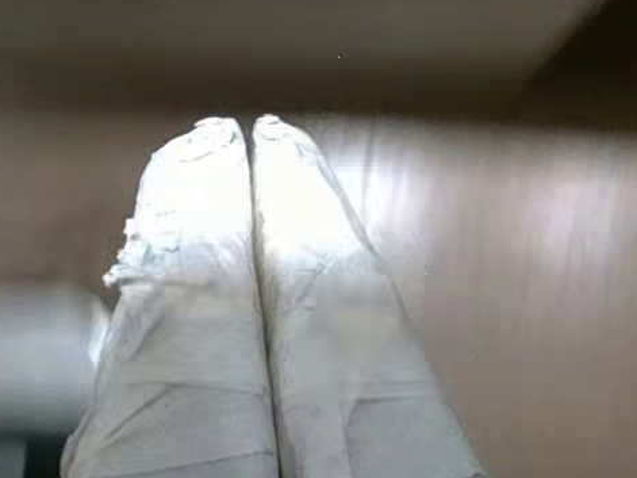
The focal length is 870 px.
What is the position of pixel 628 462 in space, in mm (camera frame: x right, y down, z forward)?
(314, 231, 962)

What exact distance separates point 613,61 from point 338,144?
0.984ft

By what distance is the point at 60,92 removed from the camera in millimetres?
999

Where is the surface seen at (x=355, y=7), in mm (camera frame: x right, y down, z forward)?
(27, -188, 710)

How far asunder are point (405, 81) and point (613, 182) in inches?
9.48

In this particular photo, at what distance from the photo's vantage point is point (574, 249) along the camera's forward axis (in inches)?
38.02

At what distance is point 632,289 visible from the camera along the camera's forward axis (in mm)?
961

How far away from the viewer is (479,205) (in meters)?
0.97

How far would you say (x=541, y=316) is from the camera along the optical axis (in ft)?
3.17

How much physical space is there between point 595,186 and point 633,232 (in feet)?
0.20

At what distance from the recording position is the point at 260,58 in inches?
35.22

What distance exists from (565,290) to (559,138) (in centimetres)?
16.1

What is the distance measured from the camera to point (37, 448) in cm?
74.1

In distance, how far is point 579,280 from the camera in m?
0.96

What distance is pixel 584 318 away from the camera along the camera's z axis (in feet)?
3.16

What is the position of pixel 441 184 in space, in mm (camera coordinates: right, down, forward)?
(129, -59, 975)

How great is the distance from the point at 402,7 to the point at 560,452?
20.37 inches

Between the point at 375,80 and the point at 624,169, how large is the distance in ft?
0.90
